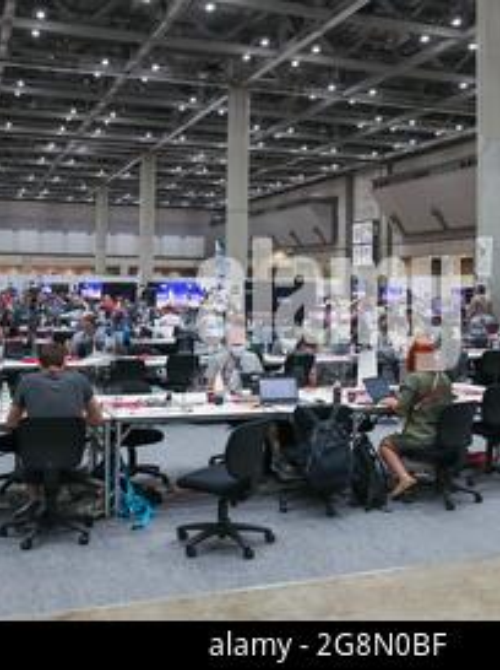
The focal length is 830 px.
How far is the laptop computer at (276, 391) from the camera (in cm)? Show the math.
Opposite edges: (258, 390), (299, 389)
True span ≈ 32.7 cm
Span in the image = √((299 − 258)² + (390 − 389)²) = 41 px
Depth = focal length × true span ÷ span in the image = 830 × 32.7 ÷ 41 = 662.0 cm
